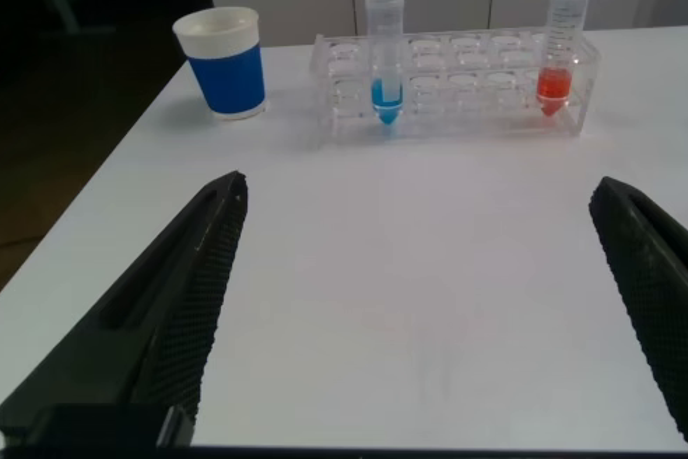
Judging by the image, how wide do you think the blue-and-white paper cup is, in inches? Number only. 2.5
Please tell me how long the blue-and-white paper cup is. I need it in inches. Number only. 4.2
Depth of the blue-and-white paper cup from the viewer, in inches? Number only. 16.5
